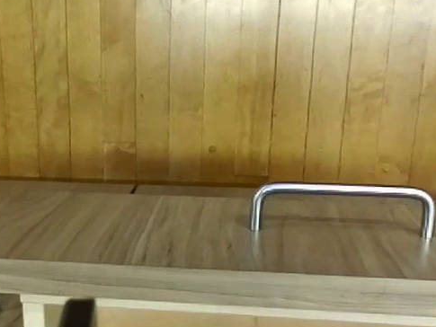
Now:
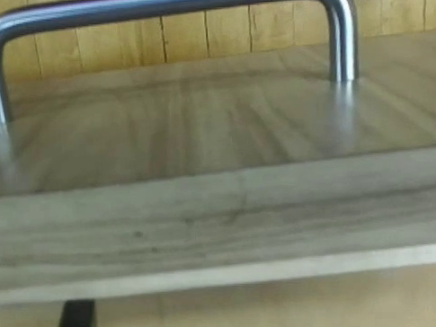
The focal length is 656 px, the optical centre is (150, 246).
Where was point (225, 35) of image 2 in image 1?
[323, 118]
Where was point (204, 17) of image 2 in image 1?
[308, 100]
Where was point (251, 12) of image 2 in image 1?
[347, 101]
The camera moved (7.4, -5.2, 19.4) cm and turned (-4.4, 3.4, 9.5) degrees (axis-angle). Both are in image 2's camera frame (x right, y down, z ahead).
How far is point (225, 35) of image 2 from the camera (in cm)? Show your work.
Match in image 1: (323, 118)
Lens distortion: small
With the camera's turn undone = (323, 118) rotated by (4.4, -3.4, -9.5) degrees = (257, 43)
Parallax in x = 257 − 225 = 32 px
Pixels from centre = 257 − 150 = 107 px
Depth = (focal length × move right − pixels from centre × move ahead) / parallax = (656 × 7.4 − 107 × 19.4) / 32 = (4854.4 − 2075.8) / 32 = 2778.6 / 32 = 86.8 cm
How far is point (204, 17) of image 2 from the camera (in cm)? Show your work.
Match in image 1: (308, 100)
Lens distortion: small
With the camera's turn undone = (308, 100) rotated by (4.4, -3.4, -9.5) degrees = (240, 27)
Parallax in x = 240 − 204 = 36 px
Pixels from centre = 240 − 150 = 90 px
Depth = (focal length × move right − pixels from centre × move ahead) / parallax = (656 × 7.4 − 90 × 19.4) / 36 = (4854.4 − 1746) / 36 = 3108.4 / 36 = 86.3 cm
